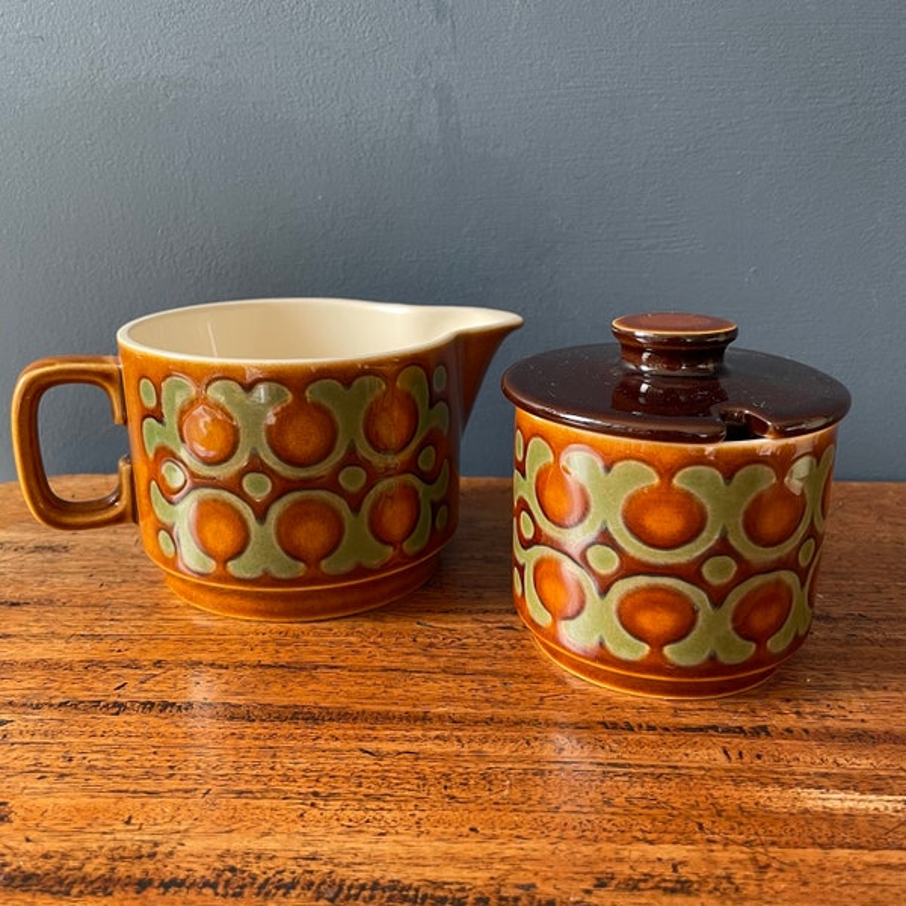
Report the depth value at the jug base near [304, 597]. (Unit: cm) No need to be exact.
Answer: That's 43 centimeters.
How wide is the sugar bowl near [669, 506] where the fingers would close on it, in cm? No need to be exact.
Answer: Around 10 centimeters, I'd say.
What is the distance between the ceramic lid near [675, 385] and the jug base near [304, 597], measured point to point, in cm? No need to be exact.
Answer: About 13 centimeters, straight-line.
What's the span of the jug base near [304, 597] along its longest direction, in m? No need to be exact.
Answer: 0.08 meters or so.
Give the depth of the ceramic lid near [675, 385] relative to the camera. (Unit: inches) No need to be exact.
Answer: Looks like 15 inches.
